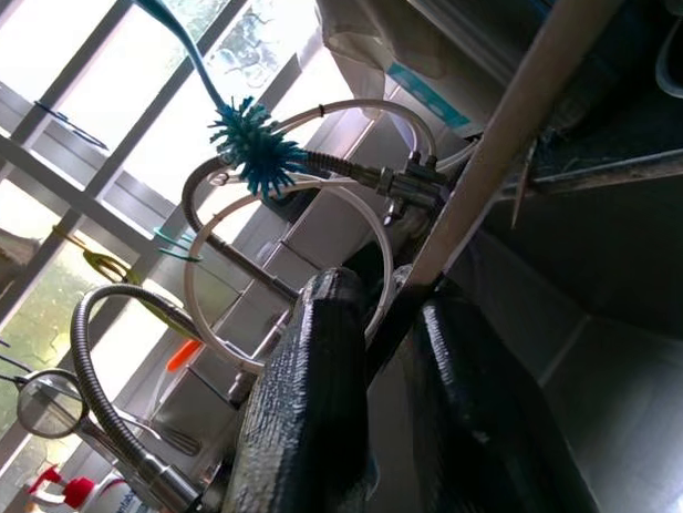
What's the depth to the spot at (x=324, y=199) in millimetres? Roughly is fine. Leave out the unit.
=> 556
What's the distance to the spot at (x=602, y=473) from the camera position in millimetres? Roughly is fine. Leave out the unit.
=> 405
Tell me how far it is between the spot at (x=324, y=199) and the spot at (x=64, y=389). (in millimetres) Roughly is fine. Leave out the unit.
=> 392
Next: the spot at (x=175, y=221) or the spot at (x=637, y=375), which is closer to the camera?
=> spot at (x=637, y=375)
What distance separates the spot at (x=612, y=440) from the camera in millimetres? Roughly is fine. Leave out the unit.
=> 416
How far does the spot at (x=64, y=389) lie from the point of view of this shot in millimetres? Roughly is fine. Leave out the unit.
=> 534
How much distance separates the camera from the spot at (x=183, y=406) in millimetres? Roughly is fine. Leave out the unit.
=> 548
